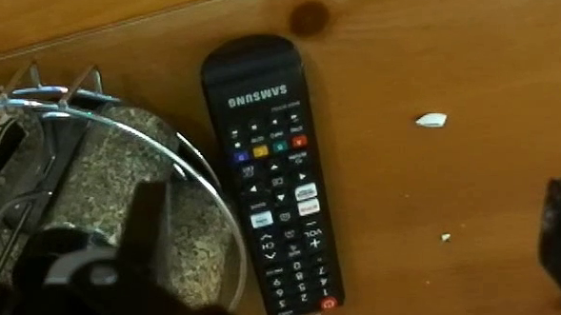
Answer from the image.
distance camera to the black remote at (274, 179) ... 32.6 cm
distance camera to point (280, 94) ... 30.2 cm
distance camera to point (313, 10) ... 29.5 cm
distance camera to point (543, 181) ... 34.6 cm
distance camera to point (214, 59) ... 30.1 cm
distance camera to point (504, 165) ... 34.2 cm
